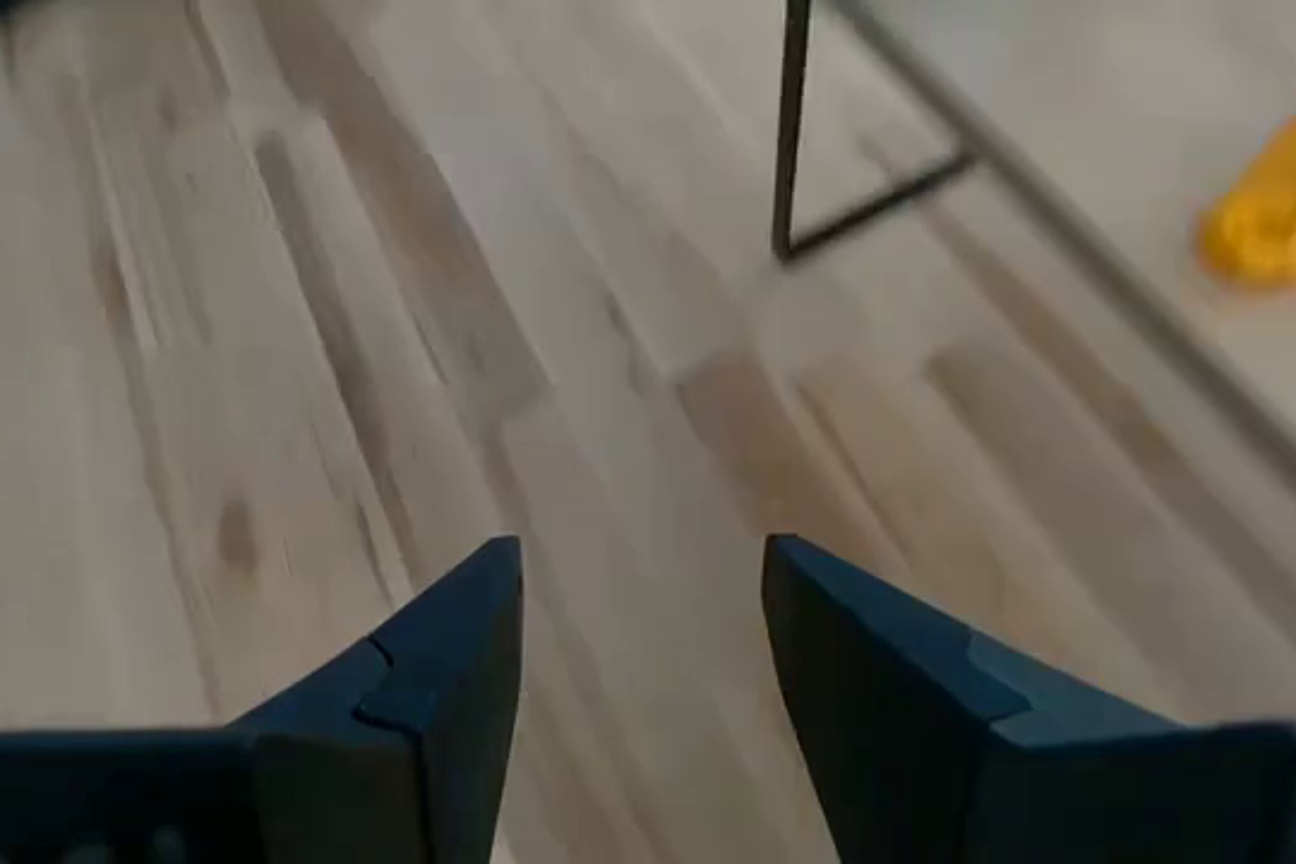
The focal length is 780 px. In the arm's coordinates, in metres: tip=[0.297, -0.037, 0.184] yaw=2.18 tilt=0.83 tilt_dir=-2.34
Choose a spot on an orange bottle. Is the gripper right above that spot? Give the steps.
Orange bottle: pixel (1268, 231)
Spot straight below the gripper: (718, 711)
Gap right in the picture ≈ 0.117 m
Gap up in the picture ≈ 0.070 m
Picture right, in the arm's axes = (cos(yaw), sin(yaw)) = (cos(2.18), sin(2.18)) = (-0.572, 0.820)
Picture up, in the arm's axes = (-sin(yaw), cos(yaw)) = (-0.820, -0.572)
Move = gap right · picture right + gap up · picture up = 0.117 · (-0.572, 0.820) + 0.070 · (-0.820, -0.572) = (-0.124, 0.056) m
Goal = tip + move = (0.297, -0.037) + (-0.124, 0.056) = (0.173, 0.019) m
Distance to move = √((-0.124)² + 0.056²) = 0.136 m
Lined up (within 0.02 m)? 0.136 ≥ 0.02, so no
